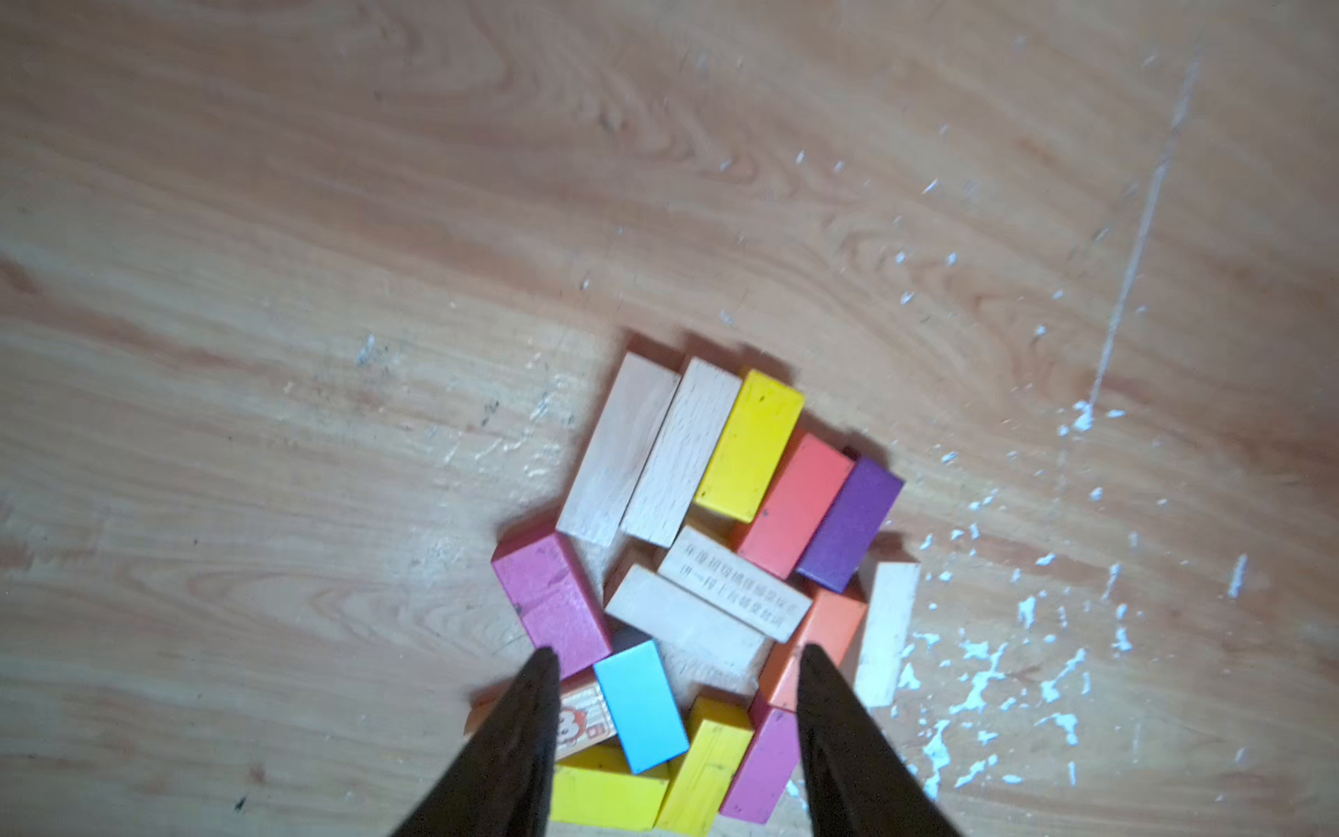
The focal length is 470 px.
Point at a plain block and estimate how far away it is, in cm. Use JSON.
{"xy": [644, 385], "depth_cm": 19.4}
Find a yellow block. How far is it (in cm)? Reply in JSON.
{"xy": [769, 405], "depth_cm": 20.3}
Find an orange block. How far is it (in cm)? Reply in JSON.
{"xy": [769, 542], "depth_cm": 21.5}
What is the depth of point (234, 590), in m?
0.187
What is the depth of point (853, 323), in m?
0.219
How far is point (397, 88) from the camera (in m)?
0.168
